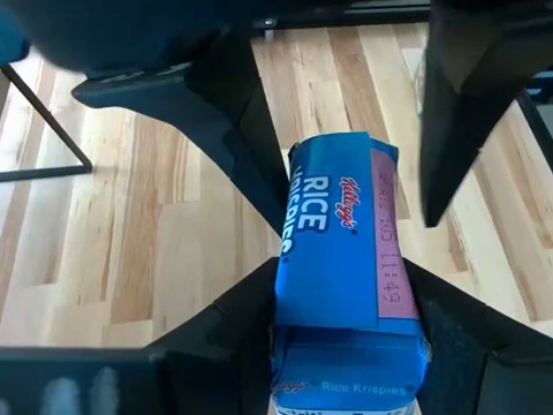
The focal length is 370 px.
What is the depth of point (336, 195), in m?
0.10
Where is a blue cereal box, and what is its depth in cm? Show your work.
Location: (349, 347)
Edges: (278, 273), (406, 273)
Size in the image = 406 - 278 = 128 px
Physical size: about 2.9 cm
Distance = focal length * physical size / size in the image = 370 * 2.9 / 128 = 8.4 cm
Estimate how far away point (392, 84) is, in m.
0.49
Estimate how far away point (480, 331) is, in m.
0.06
